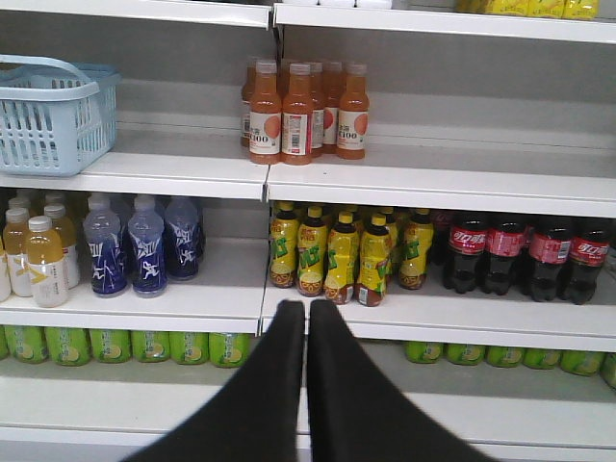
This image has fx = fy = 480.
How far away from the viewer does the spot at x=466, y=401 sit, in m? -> The camera is 1.146 m from the spot at x=466, y=401.
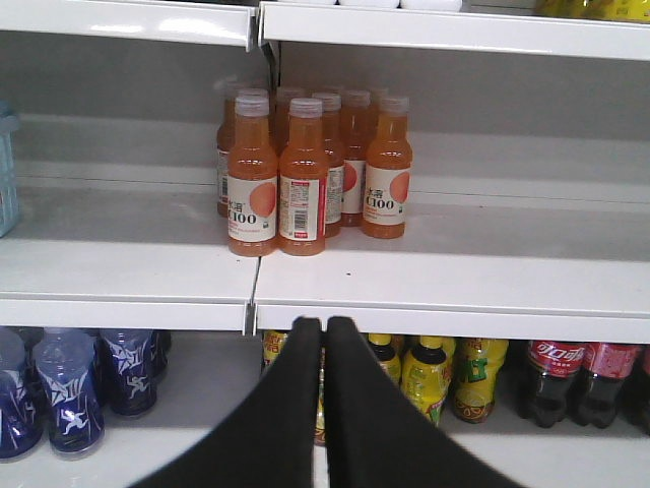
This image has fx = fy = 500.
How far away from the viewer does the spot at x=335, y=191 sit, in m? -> The camera is 0.690 m from the spot at x=335, y=191.
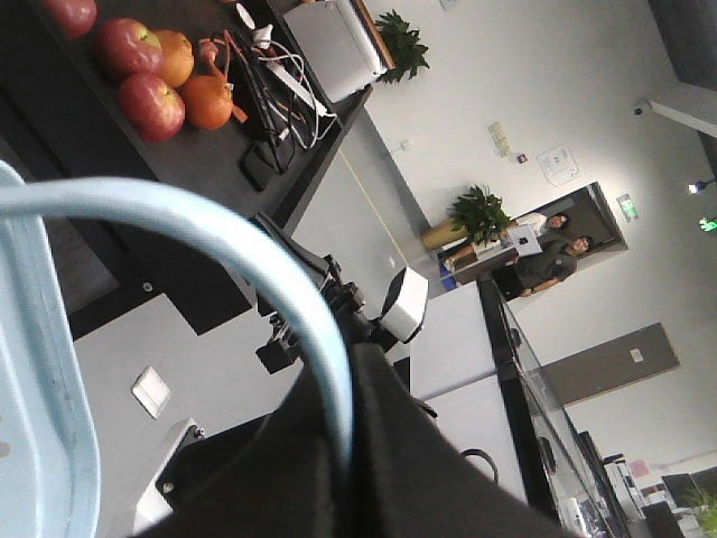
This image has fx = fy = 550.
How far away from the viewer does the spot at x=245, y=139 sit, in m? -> The camera is 1.250 m from the spot at x=245, y=139.
